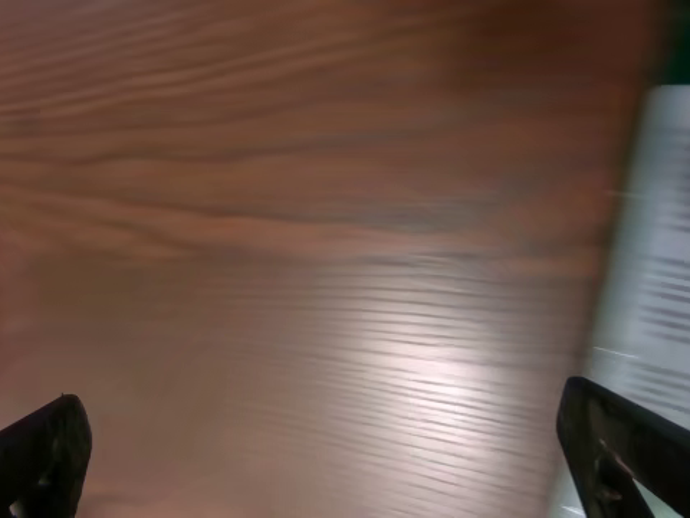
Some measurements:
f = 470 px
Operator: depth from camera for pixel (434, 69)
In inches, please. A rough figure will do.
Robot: about 6 inches
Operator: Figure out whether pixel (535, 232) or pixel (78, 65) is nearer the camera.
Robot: pixel (535, 232)
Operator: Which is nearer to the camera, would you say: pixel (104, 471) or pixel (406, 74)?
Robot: pixel (406, 74)
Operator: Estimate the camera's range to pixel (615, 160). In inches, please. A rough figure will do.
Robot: about 6 inches
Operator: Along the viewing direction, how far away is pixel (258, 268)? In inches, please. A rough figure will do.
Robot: about 9 inches
